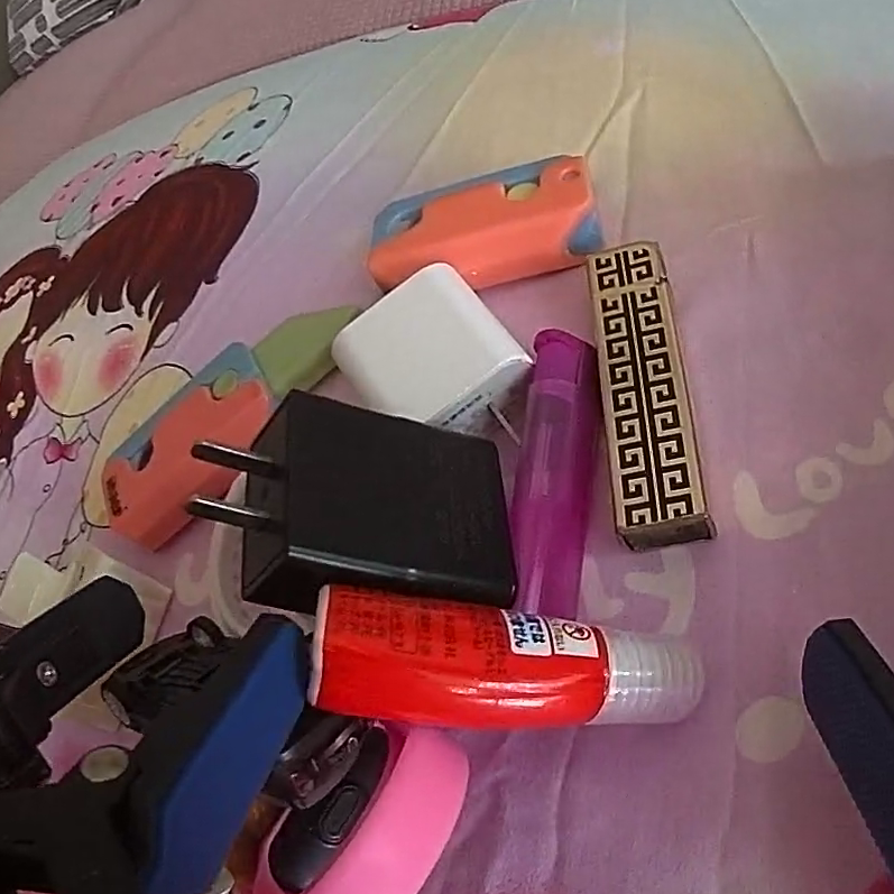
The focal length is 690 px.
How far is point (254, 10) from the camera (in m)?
0.457
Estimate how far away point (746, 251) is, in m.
0.183
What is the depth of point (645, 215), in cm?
20.0
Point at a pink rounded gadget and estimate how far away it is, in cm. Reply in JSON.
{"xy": [359, 840], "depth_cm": 9.6}
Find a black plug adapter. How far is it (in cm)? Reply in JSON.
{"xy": [370, 504], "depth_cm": 12.8}
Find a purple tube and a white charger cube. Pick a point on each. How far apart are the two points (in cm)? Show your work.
Purple tube: at (555, 470), depth ≈ 15.5 cm
White charger cube: at (426, 358), depth ≈ 17.0 cm
Gap across the image ≈ 4.2 cm
Depth gap = 17.0 - 15.5 = 1.5 cm
Total distance = √(gap across the image² + depth gap²) = √(4.2² + 1.5²) = 4.5 cm
